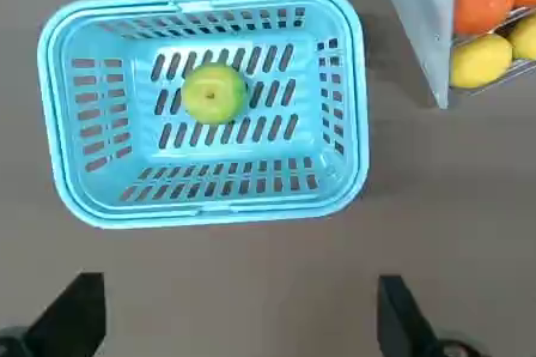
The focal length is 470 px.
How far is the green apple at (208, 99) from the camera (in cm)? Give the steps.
Actual size ≈ 7.8 cm
Edges: (192, 116), (236, 71)
Size in the image = √((236 - 192)² + (116 - 71)²) = 63 px
Depth = focal length · actual size / size in the image = 470 · 7.8 / 63 = 58.2 cm
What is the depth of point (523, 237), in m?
0.657
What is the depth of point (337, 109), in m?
0.532
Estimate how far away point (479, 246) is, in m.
0.661
